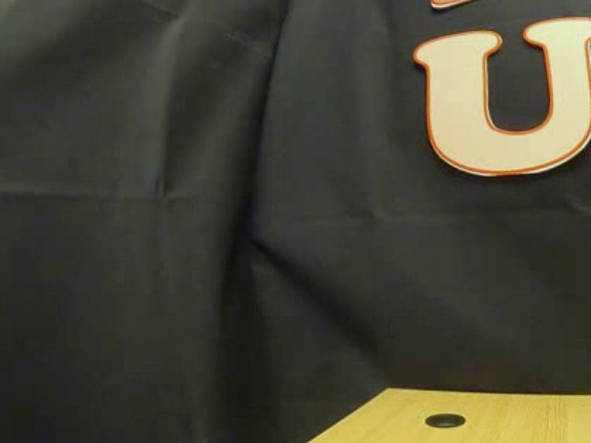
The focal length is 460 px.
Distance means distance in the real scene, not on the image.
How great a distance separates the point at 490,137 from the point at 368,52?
1.103 ft

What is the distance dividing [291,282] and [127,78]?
51.8 cm

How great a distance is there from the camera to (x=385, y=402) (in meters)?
0.674

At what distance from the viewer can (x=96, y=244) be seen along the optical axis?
59.1 centimetres

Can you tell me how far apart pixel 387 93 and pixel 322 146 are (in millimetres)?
165

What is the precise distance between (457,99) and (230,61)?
1.438ft

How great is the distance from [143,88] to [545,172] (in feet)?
2.177

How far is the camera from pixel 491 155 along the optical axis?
69.7 cm

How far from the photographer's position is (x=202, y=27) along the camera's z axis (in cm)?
79.2

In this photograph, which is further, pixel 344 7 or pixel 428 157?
pixel 344 7

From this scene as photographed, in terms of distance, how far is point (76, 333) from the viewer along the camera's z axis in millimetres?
540

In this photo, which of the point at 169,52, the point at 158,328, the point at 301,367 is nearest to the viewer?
the point at 158,328

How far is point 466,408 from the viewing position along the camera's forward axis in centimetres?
60.0

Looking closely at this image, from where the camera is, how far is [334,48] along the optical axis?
0.899 meters

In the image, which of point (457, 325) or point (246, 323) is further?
point (246, 323)

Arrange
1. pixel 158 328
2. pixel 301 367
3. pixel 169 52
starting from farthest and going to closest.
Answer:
pixel 301 367
pixel 169 52
pixel 158 328

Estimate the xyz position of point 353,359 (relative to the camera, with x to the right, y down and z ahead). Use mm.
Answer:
(101, 290, 805)

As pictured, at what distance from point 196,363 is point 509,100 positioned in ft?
2.286

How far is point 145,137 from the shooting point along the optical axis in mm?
676

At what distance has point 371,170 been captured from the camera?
824mm

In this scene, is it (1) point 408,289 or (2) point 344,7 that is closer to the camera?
(1) point 408,289

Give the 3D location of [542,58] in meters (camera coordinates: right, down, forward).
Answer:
(0.384, -0.344, 0.655)

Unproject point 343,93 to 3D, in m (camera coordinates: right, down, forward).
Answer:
(0.077, -0.288, 0.870)
